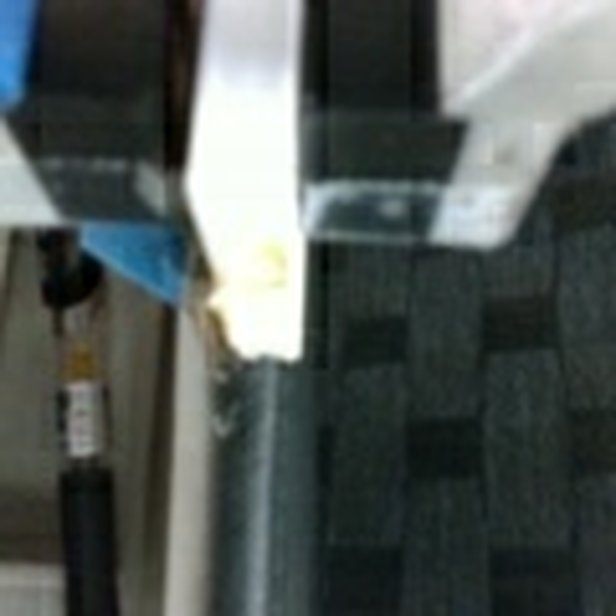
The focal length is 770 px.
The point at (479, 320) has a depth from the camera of 38.9 cm.
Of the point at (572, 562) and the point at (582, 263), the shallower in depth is the point at (572, 562).
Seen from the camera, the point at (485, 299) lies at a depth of 39.3 cm.
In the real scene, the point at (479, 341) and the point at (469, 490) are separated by 7.3 cm, point to point.
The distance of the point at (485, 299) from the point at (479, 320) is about 1.1 cm.
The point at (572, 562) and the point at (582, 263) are 13.8 cm apart.
